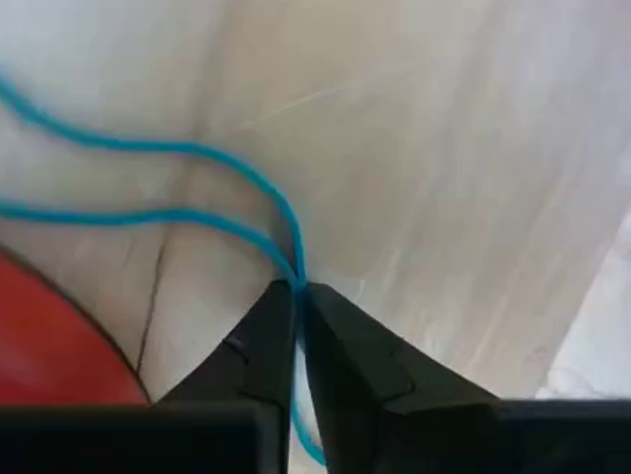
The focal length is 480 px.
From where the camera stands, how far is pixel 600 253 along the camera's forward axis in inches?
3.73

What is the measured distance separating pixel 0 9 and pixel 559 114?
0.088 meters

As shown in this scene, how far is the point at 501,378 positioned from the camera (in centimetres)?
10.4

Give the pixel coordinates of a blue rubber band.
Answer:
(87,148)

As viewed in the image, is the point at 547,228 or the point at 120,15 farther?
the point at 547,228

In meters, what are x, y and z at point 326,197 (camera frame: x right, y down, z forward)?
(0.002, -0.007, 0.083)

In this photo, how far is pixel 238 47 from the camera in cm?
7.1

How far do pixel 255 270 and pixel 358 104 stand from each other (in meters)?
0.034

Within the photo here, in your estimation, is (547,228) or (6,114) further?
(547,228)

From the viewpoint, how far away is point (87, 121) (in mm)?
72

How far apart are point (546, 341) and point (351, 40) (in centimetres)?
7.0

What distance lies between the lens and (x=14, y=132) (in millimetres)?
71

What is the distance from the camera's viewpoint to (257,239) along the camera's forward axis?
0.275 ft

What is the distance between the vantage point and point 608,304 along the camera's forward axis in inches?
3.92

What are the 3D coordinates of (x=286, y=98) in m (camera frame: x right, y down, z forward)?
(-0.005, -0.022, 0.075)

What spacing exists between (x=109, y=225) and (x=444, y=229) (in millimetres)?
58

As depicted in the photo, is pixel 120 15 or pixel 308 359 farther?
pixel 308 359

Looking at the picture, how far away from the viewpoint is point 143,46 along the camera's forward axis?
69 millimetres
